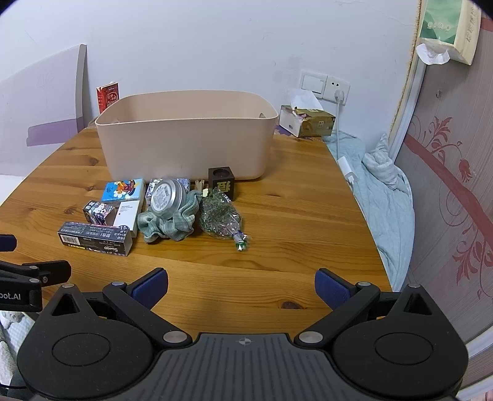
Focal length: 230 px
The distance between the lens and the beige bin is 30.2 centimetres.
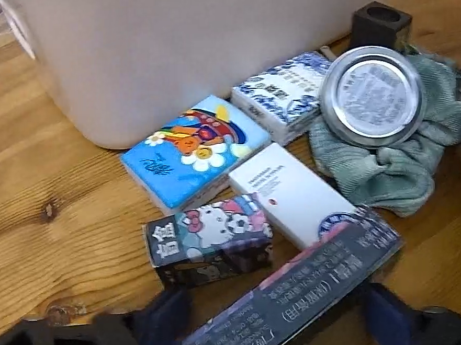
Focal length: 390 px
The distance between the lens and the beige bin is 15.1 centimetres.
